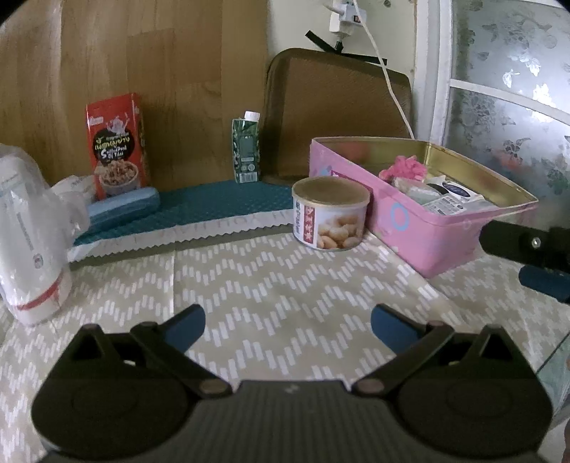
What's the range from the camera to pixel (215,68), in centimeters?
39.4 centimeters.

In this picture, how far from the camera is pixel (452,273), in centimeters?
24.6 centimeters.

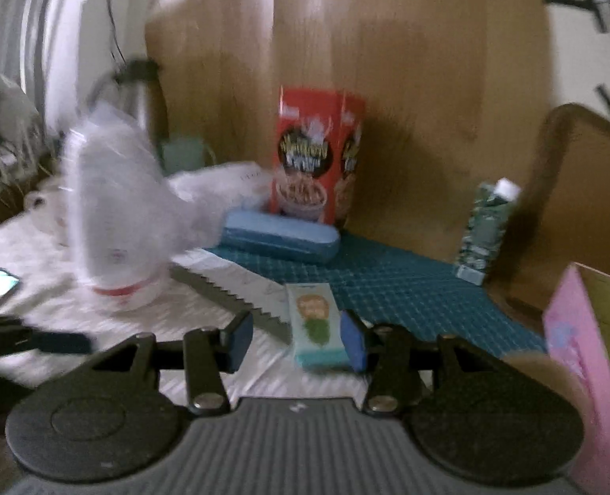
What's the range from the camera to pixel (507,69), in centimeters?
24.8 centimeters.

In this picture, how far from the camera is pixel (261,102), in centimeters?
44.4 centimeters.

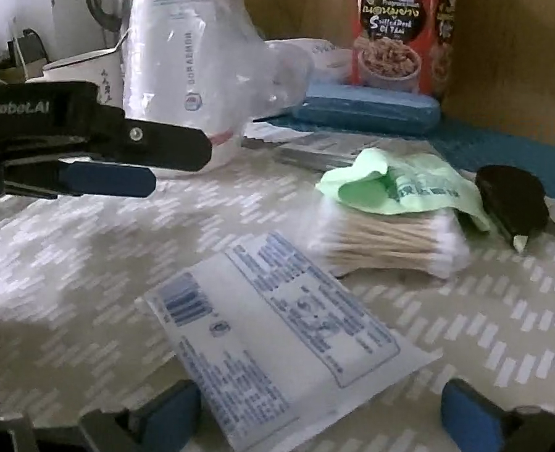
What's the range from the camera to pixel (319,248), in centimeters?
21.0 centimeters.

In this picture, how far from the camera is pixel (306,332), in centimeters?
16.0 centimeters.

